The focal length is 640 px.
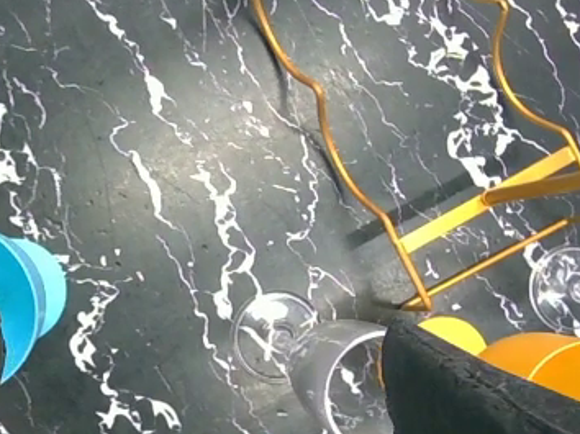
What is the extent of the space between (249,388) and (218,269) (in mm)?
90

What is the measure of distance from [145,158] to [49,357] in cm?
15.8

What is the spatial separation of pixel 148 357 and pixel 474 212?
24.9cm

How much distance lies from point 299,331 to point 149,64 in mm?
223

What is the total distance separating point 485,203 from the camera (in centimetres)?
46.4

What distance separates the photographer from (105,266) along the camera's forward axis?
1.465 feet

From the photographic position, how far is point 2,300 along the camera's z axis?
0.38 meters

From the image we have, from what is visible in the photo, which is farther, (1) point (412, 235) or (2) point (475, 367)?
(1) point (412, 235)

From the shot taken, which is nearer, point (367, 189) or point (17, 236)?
point (17, 236)

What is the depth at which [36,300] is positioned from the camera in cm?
28.2

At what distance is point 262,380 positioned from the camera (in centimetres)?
46.7

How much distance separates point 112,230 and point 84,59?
0.12 m

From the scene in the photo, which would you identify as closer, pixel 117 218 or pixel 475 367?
pixel 475 367

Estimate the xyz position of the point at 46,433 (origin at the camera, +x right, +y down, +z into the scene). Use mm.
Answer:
(-172, 153, 429)

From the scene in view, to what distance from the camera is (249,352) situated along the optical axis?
0.47 meters

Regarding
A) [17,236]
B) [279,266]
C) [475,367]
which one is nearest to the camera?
[475,367]

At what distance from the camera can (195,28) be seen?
18.61 inches

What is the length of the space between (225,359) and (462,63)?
28.8 centimetres

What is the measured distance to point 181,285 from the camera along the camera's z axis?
1.503ft

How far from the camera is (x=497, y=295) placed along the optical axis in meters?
0.51

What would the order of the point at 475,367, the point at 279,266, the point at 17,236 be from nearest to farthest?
the point at 475,367 < the point at 17,236 < the point at 279,266

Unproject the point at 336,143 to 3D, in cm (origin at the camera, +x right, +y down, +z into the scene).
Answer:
(3.3, -5.4, 49.2)

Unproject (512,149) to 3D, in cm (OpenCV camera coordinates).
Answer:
(16.8, -5.1, 52.4)
